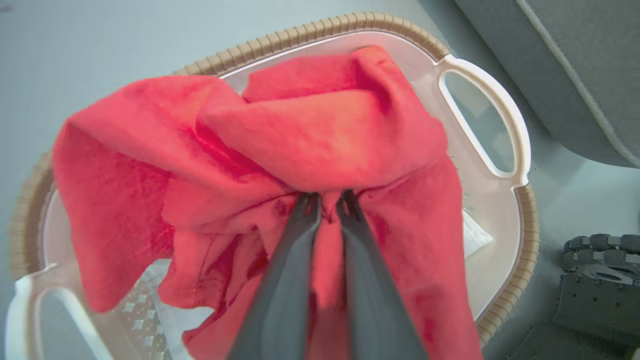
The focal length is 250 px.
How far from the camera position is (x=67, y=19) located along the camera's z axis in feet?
0.860

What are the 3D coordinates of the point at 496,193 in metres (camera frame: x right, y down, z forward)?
(0.148, 0.018, 0.202)

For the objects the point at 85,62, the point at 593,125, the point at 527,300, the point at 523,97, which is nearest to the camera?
the point at 85,62

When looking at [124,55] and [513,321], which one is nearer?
[124,55]

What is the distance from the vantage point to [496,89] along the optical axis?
0.171m

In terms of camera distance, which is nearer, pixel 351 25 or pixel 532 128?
pixel 351 25

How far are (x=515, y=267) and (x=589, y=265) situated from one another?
0.272 meters

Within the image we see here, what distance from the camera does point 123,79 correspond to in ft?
0.882

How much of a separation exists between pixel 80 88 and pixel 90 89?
0.40 inches

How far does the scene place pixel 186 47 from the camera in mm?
292

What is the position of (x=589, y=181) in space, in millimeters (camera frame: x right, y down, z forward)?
(495, 19, 425)

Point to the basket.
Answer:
[500, 120]

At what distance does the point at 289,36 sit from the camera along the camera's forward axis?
0.511ft

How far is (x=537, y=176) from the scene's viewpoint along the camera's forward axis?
0.398 meters

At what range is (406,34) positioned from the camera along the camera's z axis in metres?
0.188

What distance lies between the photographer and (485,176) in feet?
0.673

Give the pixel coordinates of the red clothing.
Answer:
(309, 145)

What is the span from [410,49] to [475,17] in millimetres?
260

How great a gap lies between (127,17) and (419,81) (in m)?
0.342
